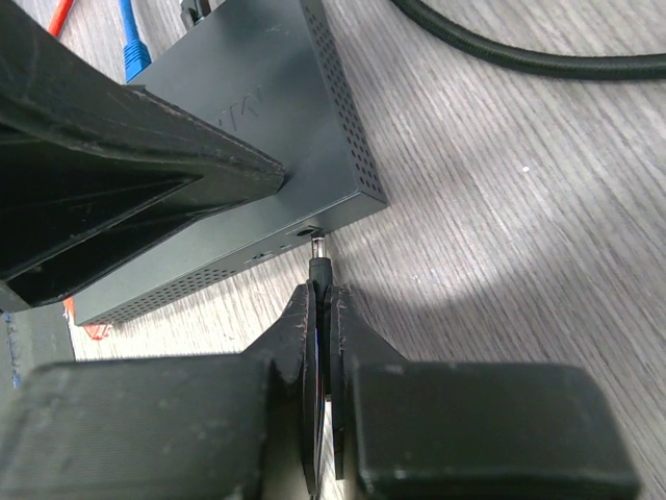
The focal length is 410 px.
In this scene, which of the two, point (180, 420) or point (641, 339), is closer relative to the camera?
point (180, 420)

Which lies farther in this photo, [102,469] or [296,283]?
[296,283]

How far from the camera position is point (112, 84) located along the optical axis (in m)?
0.072

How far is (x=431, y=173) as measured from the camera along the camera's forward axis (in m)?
0.140

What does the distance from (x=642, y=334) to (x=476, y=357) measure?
0.044 m

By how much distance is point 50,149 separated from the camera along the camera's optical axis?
0.074 meters

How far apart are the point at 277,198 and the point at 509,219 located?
76mm

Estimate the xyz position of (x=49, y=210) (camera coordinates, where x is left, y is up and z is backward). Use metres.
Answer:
(0.063, 0.009, -0.090)

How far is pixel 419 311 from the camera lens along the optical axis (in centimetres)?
13.8

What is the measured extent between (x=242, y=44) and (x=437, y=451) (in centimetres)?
16.0

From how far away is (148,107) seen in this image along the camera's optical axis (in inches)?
3.16

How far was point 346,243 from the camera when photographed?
0.154m

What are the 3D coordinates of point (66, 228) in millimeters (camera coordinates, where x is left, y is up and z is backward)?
(60, 5, -90)

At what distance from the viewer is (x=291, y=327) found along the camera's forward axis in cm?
10.3

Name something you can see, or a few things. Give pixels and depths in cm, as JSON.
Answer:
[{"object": "plug", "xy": [322, 273], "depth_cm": 14.5}, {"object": "round port", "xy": [305, 233], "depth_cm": 15.0}]

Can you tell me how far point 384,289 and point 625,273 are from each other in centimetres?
7.2

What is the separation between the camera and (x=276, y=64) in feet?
0.476

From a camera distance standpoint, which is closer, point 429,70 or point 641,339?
point 641,339
